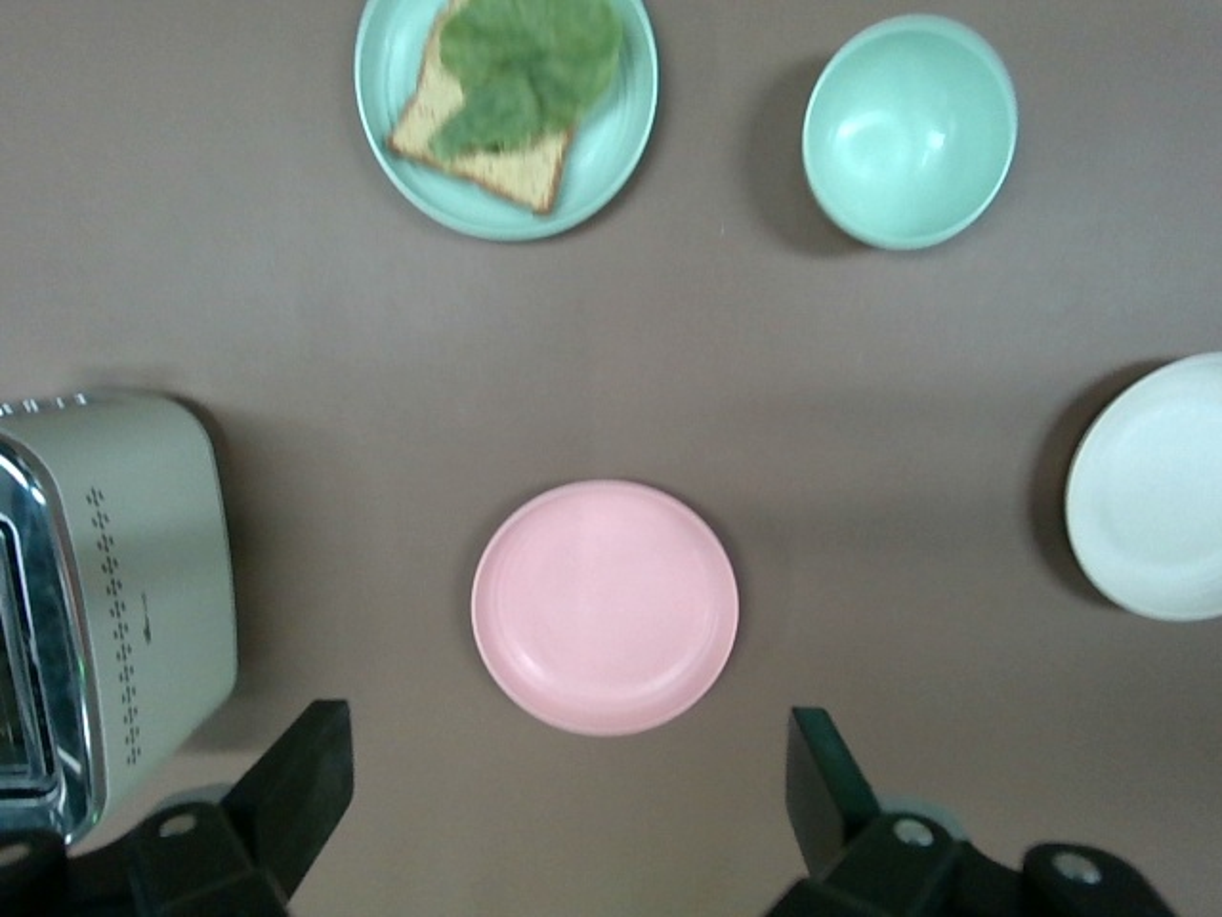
**Do you know how wide the pink plate is?**
20.2 cm

